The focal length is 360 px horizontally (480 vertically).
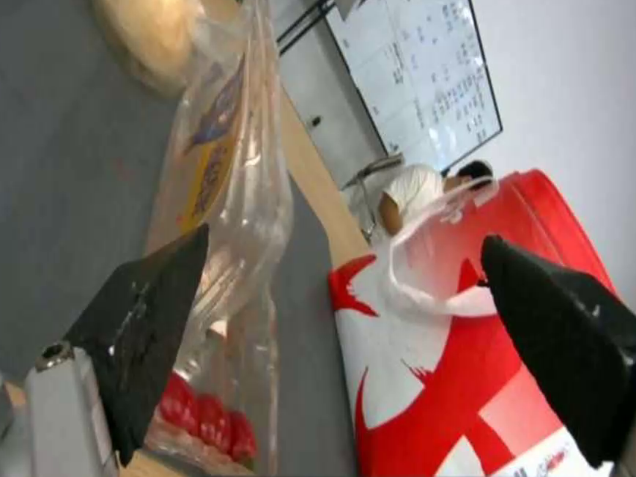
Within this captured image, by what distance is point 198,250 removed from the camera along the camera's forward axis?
0.390ft

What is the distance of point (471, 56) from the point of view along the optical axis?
281.7cm

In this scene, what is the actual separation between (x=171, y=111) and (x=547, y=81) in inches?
131.00

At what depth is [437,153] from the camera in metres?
3.312

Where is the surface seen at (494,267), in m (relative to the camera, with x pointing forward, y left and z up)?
(0.119, -0.060, -0.007)

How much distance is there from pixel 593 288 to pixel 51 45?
0.955ft

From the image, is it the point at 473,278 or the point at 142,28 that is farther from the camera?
the point at 473,278

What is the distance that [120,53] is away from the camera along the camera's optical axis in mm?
278

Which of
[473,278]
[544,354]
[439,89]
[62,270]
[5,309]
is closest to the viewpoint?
[544,354]

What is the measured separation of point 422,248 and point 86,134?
33.4 cm

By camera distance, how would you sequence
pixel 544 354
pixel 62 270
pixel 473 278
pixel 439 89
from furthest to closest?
1. pixel 439 89
2. pixel 473 278
3. pixel 62 270
4. pixel 544 354

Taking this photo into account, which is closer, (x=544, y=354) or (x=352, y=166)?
(x=544, y=354)

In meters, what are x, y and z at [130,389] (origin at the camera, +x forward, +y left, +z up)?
(0.080, 0.043, -0.026)

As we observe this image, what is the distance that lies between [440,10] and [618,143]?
6.274 ft

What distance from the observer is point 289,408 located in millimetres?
323

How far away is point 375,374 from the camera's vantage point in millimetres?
399

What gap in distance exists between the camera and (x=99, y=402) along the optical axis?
7.2cm

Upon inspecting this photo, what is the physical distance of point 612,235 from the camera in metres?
3.598

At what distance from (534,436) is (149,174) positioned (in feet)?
1.184

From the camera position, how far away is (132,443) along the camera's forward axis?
0.265ft

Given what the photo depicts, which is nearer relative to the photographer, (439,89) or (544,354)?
(544,354)

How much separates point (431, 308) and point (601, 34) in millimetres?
3339

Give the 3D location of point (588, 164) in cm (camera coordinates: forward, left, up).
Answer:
(321.6, -246.0, 50.4)
